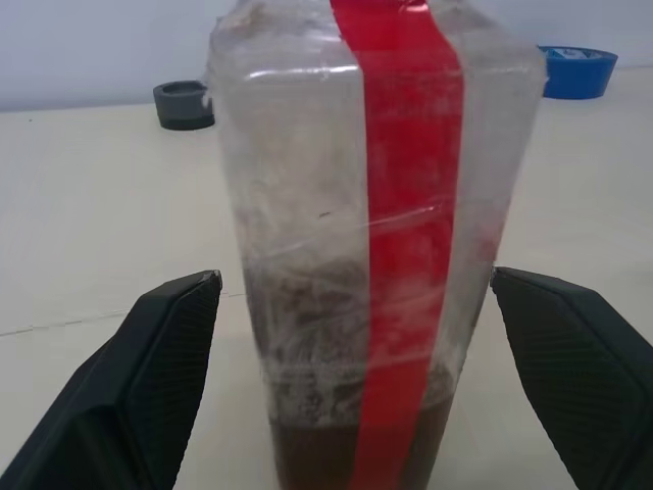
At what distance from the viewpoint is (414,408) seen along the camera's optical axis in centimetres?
8.4

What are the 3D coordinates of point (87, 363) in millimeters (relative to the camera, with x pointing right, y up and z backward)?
(-38, -18, -62)

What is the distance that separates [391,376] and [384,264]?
2.5 cm

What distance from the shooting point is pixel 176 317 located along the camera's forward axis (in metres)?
0.072

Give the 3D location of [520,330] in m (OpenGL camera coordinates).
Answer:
(0.041, -0.018, -0.085)

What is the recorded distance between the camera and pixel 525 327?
8.4 centimetres

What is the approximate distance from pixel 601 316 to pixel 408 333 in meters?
0.033

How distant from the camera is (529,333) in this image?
8.3cm

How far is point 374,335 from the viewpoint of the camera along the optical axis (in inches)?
2.94

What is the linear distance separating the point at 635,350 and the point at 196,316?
0.077m

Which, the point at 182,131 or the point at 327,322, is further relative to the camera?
the point at 182,131

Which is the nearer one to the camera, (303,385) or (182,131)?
(303,385)

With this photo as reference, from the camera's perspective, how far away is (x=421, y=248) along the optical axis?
68mm

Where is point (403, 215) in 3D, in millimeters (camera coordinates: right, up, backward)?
(12, 5, -65)

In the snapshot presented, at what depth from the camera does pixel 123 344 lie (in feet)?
0.211

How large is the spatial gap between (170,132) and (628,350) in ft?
1.440

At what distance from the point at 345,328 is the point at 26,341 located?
186 mm

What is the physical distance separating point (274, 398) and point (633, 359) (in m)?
0.066

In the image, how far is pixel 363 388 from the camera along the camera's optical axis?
3.11 inches

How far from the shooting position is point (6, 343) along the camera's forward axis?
0.185m

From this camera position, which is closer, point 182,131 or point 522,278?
point 522,278
